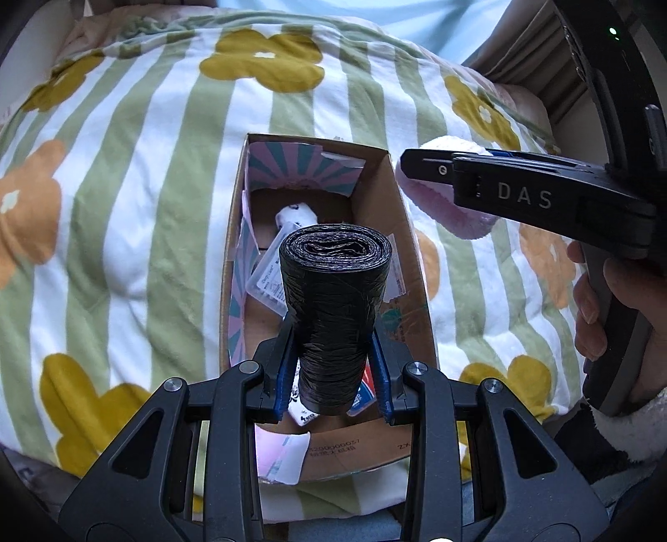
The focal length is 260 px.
<question>Note to self: check how much farther the spot at pixel (422,242) is from the camera than the spot at pixel (127,327).</question>
<answer>15.2 cm</answer>
<question>For this image, determine the depth of the spot at pixel (412,308).</question>
<answer>23.0 cm</answer>
<question>depth of the spot at pixel (292,275)</question>
<answer>8.6 cm</answer>
<question>How far does the camera sit from the spot at pixel (299,261)?</question>
<answer>8.3 cm</answer>
<question>Which is the more faraway one, the spot at pixel (311,83) or the spot at pixel (458,351)?</question>
<answer>the spot at pixel (311,83)</answer>
<question>Taking depth into account, what's the distance between the spot at pixel (422,242) and the spot at pixel (311,83)?</question>
<answer>34.0 cm</answer>
